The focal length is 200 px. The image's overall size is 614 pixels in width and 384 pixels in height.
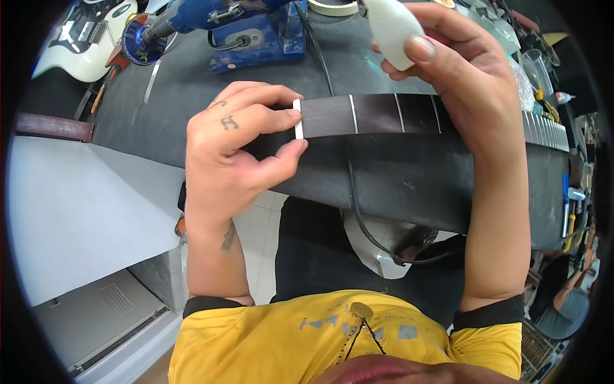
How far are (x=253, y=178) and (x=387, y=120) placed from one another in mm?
144

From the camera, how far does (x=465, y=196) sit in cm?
19.8

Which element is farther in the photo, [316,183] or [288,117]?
[316,183]

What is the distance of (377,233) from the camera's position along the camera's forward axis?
977 millimetres

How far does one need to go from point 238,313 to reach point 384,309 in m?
0.253

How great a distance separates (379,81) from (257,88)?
15.1 centimetres

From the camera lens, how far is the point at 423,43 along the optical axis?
75 mm

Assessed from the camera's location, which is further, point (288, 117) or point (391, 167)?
point (391, 167)

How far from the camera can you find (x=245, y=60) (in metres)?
0.207

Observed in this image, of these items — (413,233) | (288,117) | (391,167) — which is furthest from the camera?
(413,233)

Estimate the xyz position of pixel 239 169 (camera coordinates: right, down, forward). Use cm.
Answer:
(-5.6, -1.7, 14.7)

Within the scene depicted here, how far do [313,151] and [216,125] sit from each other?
12.5 centimetres

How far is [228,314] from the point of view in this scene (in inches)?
8.85

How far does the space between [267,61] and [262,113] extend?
0.148 meters

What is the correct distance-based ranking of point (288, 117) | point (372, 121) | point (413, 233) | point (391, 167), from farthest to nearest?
point (413, 233), point (391, 167), point (372, 121), point (288, 117)

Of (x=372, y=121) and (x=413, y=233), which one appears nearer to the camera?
(x=372, y=121)

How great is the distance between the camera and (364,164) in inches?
8.44

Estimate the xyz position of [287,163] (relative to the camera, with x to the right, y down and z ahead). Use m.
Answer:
(-0.019, -0.022, 0.160)

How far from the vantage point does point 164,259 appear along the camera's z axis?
96.9 centimetres

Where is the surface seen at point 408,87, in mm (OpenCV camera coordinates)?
(124, -130, 199)

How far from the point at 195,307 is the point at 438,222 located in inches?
14.62

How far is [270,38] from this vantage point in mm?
177

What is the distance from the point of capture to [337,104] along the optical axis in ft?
0.548
